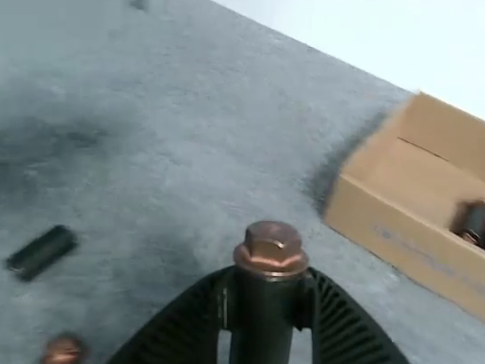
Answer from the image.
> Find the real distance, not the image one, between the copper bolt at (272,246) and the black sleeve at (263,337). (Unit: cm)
2.8 cm
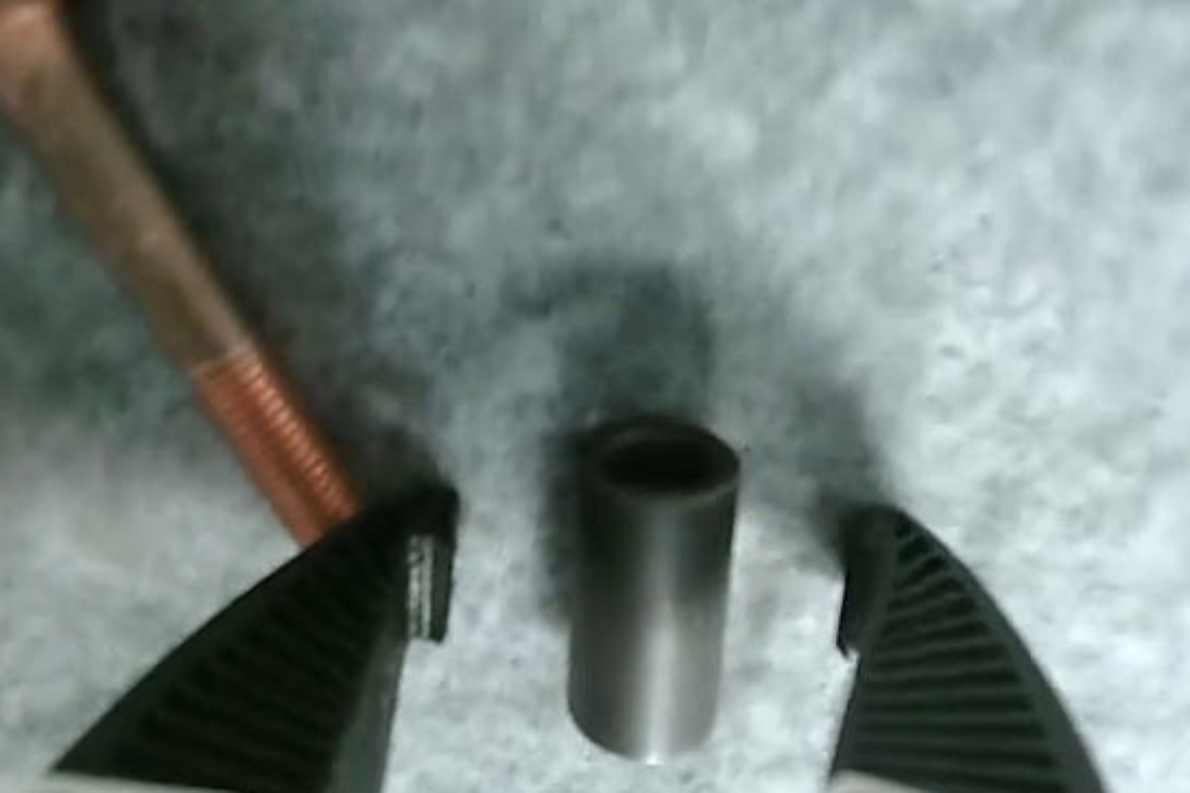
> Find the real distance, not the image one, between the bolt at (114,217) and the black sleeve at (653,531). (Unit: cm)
6.7 cm
